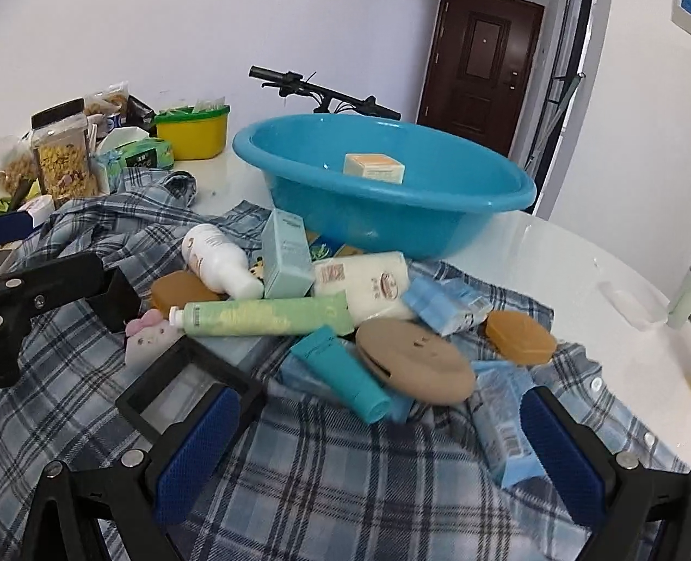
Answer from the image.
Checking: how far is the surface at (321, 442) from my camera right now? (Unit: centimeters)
approximately 17.2 cm

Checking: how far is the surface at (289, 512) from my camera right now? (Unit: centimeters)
approximately 13.8 cm

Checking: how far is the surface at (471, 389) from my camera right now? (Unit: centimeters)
approximately 17.4 cm

